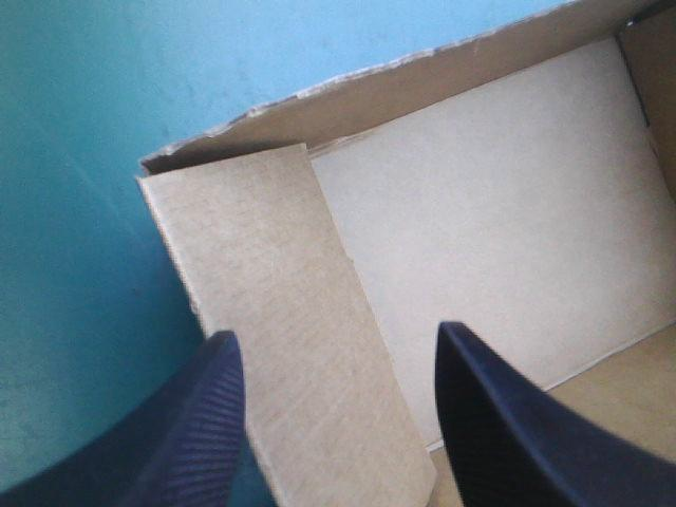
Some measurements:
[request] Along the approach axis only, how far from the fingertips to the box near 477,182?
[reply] 7.2 in.
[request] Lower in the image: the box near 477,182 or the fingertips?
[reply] The fingertips.
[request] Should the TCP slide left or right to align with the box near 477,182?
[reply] Right.
